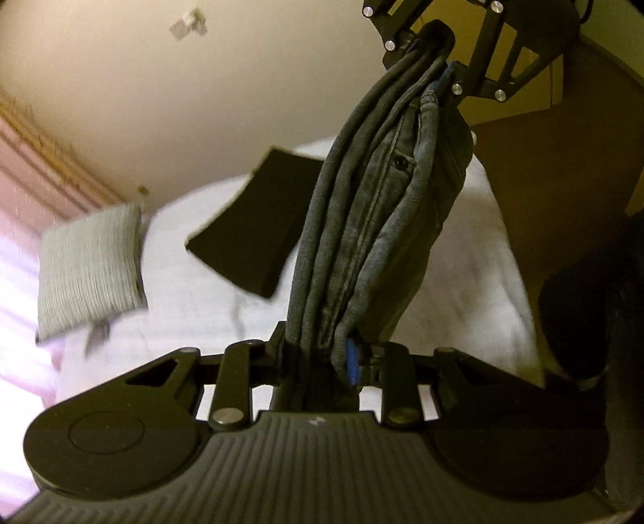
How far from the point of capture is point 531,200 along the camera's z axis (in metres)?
1.027

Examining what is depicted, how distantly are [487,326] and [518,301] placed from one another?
0.196 feet

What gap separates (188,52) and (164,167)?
76.5cm

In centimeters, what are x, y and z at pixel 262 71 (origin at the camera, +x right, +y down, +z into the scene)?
(-28.1, -90.0, 121.3)

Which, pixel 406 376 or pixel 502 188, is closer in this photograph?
pixel 406 376

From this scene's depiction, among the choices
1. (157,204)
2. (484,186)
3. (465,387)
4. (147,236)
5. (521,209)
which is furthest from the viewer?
(157,204)

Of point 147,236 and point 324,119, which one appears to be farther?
point 324,119

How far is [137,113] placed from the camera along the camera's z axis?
1.251 metres

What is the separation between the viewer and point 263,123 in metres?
1.467

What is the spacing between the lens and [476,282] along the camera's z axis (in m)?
0.391

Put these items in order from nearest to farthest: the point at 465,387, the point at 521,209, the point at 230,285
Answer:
the point at 465,387 → the point at 230,285 → the point at 521,209

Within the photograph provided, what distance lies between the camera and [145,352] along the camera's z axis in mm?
626

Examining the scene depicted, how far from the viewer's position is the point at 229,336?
55.6 cm

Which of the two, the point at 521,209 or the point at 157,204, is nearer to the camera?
the point at 521,209

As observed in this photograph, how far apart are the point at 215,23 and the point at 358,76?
0.740 meters

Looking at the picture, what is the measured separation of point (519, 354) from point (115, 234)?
945 mm

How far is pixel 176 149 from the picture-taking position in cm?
151.5

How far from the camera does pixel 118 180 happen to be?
160.6 centimetres

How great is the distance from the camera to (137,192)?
1718 millimetres

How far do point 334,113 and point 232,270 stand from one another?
1193 mm

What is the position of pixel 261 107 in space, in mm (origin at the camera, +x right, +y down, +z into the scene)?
(-306, -788, 1382)

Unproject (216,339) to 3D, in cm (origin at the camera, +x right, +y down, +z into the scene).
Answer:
(-21.1, 16.0, 56.4)

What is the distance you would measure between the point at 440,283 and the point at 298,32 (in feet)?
4.161
